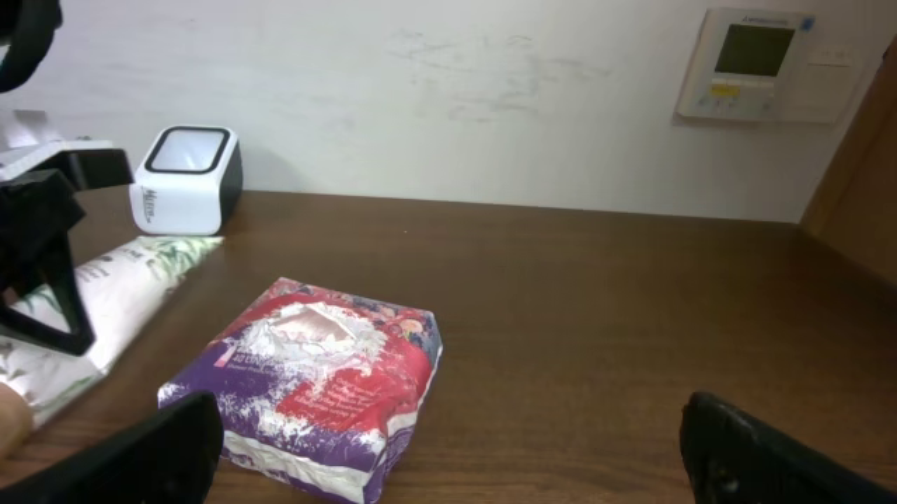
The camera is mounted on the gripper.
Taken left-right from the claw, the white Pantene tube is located 8.4 in left.
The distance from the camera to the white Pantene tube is 11.9 in.
